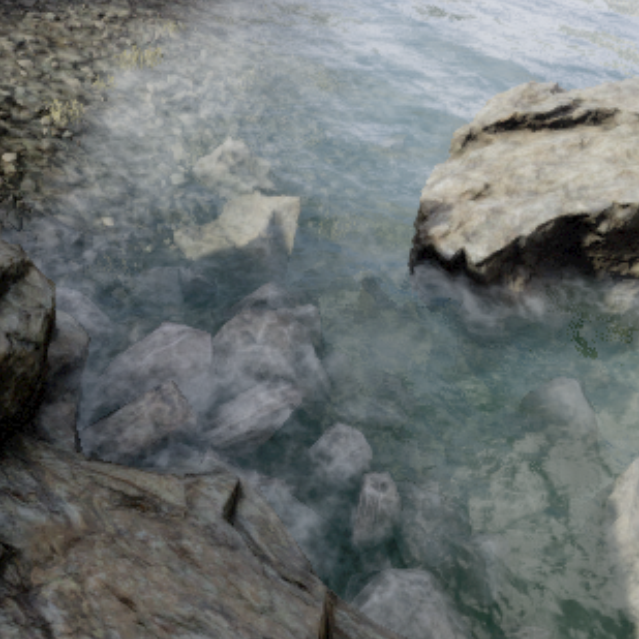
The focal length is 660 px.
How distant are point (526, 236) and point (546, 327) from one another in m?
1.46

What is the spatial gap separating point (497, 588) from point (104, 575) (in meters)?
3.28

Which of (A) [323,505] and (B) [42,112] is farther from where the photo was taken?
(B) [42,112]

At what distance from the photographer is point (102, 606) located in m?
3.19

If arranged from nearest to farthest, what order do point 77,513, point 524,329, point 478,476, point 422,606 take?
point 77,513 < point 422,606 < point 478,476 < point 524,329

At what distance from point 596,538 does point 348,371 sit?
259 cm

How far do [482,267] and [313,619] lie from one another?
3.79 m

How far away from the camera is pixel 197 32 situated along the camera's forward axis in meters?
10.8

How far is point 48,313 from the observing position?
15.0 feet

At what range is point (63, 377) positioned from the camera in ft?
16.5

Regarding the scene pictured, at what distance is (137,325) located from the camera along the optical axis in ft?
20.7

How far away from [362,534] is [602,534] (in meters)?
2.18

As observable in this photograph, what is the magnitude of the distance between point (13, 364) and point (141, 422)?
3.83 feet

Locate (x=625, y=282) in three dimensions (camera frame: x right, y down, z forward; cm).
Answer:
(319, -41, 706)

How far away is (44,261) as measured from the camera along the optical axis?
6.41 metres

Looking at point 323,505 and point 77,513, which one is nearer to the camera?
point 77,513

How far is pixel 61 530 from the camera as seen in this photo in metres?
3.60

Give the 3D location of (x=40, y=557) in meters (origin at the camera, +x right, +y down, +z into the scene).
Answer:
(-1.45, 1.22, 3.40)

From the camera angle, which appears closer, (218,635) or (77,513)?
(218,635)

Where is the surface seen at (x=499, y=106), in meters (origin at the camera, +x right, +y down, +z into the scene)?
(2.27, -2.73, 8.43)

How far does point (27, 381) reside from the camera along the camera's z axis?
4344 millimetres

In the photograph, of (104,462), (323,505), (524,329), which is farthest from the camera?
(524,329)

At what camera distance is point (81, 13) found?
981 cm
